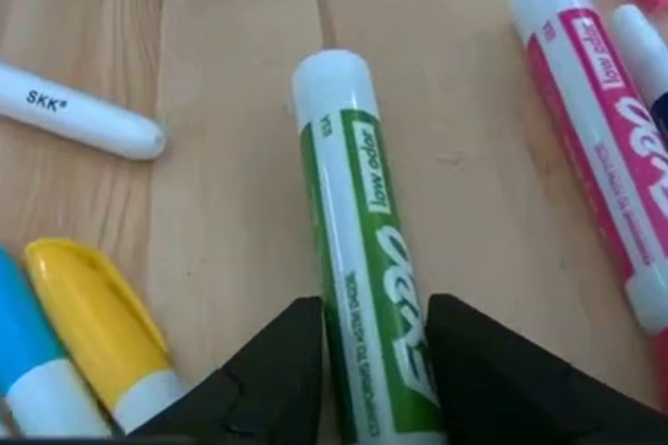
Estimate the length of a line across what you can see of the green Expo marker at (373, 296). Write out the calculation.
Real size ~ 1.4 cm
Opposite edges: (325, 306), (415, 288)
Size in the image = sqrt((415 - 325)**2 + (306 - 288)**2) = 92 px
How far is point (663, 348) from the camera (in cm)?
8.5
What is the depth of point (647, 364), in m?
0.088
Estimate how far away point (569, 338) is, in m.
0.090
